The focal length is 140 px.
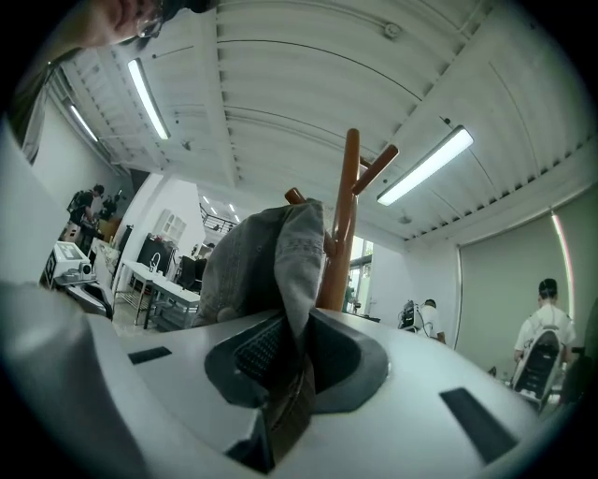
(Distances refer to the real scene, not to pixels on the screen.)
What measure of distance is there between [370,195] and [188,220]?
552.1 centimetres

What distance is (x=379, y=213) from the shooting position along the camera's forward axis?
236.3 centimetres

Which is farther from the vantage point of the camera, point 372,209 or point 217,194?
point 217,194

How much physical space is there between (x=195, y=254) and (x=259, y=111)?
637.4 centimetres

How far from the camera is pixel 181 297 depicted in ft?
4.943

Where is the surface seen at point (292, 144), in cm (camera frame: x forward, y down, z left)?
(157.7, -117.4, 8.3)

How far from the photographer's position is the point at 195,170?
236.9cm

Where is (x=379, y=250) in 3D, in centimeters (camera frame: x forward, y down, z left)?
(382.5, 34.5, -236.0)

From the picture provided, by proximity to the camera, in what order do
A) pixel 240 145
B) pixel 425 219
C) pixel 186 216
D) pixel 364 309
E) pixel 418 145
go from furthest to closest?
1. pixel 186 216
2. pixel 364 309
3. pixel 425 219
4. pixel 240 145
5. pixel 418 145

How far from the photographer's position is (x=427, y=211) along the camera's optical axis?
1.860 metres

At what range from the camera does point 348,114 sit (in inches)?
42.02

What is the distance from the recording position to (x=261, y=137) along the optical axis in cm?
156.5

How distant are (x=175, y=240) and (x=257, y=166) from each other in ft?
13.066

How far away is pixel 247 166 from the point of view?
2132mm

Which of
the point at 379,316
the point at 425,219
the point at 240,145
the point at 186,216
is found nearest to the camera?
the point at 240,145

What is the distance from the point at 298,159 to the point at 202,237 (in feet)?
19.915

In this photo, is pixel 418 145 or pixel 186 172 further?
pixel 186 172

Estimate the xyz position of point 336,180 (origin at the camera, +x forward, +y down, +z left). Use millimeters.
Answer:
(1941, -853, -544)

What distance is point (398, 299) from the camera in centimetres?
267.3

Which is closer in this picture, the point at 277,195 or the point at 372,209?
the point at 372,209

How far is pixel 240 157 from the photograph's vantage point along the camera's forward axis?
1960 millimetres

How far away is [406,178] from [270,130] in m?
1.602

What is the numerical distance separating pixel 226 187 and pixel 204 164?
67.1 centimetres
